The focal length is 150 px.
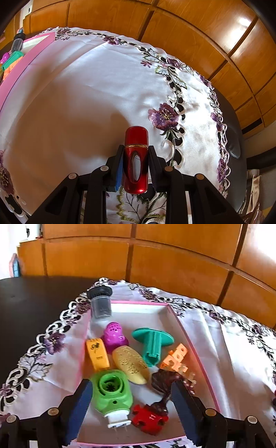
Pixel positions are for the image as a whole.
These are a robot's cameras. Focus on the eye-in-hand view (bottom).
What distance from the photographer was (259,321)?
560 millimetres

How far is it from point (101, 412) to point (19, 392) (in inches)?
5.68

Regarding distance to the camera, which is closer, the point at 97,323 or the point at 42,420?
the point at 42,420

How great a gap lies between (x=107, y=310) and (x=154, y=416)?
22.1cm

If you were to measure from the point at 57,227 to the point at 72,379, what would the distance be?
1.931 feet

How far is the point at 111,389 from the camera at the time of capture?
7.17 inches

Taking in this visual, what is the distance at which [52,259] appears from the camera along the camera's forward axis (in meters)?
0.525

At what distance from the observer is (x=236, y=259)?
0.428 m

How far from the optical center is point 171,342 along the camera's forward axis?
0.276m

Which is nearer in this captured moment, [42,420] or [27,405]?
[42,420]

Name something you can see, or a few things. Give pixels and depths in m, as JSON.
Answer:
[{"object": "tray", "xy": [178, 332], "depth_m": 0.313}]

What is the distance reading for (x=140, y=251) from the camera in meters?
0.482

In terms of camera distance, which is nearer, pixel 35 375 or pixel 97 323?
pixel 35 375

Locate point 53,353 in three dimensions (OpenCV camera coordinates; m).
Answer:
(-0.154, 0.030, 0.248)

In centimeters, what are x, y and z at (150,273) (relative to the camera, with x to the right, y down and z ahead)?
(4.7, -23.2, 53.2)

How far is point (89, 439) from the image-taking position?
148 mm

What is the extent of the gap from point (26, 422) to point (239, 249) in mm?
664

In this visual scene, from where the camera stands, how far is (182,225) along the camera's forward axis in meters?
0.397
